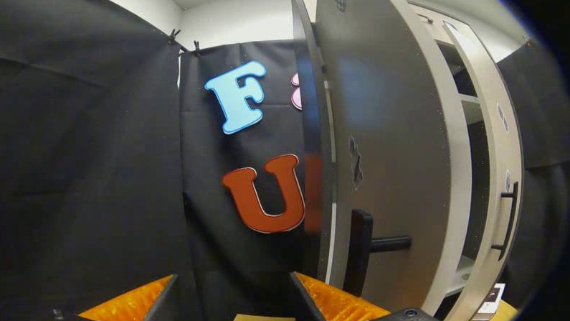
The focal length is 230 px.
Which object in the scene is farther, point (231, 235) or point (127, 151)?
point (231, 235)

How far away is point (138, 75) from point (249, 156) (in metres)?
0.578

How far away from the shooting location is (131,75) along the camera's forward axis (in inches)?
24.34

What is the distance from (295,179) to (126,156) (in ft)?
2.016

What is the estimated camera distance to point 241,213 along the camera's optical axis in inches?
37.09

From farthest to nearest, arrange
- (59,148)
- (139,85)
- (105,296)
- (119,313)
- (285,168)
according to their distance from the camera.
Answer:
(285,168), (139,85), (105,296), (59,148), (119,313)

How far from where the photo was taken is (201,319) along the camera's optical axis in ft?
2.804

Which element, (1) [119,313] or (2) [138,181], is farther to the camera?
(2) [138,181]

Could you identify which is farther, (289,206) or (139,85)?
(289,206)

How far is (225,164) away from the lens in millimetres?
965

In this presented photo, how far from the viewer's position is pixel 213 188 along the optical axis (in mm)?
945

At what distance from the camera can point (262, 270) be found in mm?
948

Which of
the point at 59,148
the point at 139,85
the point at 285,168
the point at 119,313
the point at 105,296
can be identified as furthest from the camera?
the point at 285,168

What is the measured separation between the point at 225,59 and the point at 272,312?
56.94 inches

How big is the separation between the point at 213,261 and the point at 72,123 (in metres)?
0.863

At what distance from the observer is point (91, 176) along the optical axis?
48.0 cm

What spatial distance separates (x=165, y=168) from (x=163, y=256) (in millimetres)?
397

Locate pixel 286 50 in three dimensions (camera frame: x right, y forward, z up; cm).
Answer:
(3.1, 100.7, 60.0)

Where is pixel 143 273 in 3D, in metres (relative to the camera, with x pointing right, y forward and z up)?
(-0.484, 0.611, -0.455)

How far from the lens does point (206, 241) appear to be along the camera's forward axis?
3.035 feet

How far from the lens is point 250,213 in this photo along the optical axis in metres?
0.940

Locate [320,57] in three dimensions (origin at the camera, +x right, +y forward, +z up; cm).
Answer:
(6.8, 35.7, 19.7)

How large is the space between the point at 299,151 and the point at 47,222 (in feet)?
3.056
